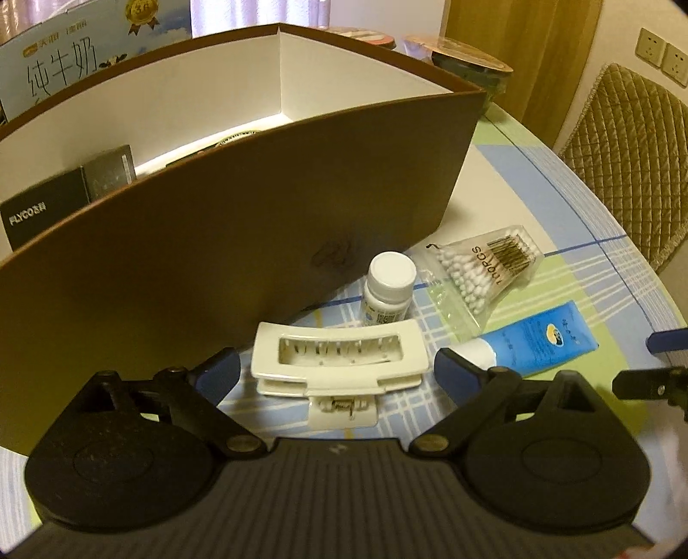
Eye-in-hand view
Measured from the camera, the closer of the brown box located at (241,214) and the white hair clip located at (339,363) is the brown box.
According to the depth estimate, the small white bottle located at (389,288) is 155 millimetres from the camera.
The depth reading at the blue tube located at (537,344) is 166 millimetres.
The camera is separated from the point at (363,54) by 205 millimetres.
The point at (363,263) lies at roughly 197 millimetres from the camera.
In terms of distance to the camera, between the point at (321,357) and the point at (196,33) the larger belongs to the point at (196,33).
